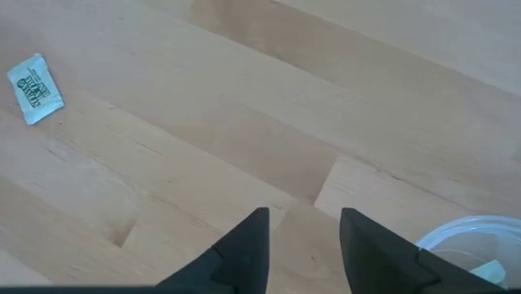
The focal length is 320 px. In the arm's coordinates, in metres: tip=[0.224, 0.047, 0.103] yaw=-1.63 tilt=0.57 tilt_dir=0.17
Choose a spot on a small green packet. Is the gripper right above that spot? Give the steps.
Small green packet: pixel (37, 91)
Going straight down, the gripper lands at: (318, 233)
Gap right in the image ≈ -0.241 m
Gap up in the image ≈ 0.120 m
Image right, in the arm's axes = (cos(yaw), sin(yaw)) = (cos(-1.63), sin(-1.63)) = (-0.059, -0.998)
Image up, in the arm's axes = (-sin(yaw), cos(yaw)) = (0.998, -0.059)
Move = gap right · image right + gap up · image up = -0.241 · (-0.059, -0.998) + 0.120 · (0.998, -0.059) = (0.134, 0.233) m
New position = tip + move = (0.224, 0.047) + (0.134, 0.233) = (0.358, 0.280) m
Length of the move = √(0.134² + 0.233²) = 0.269 m
Lined up (within 0.02 m)? 0.269 ≥ 0.02, so no
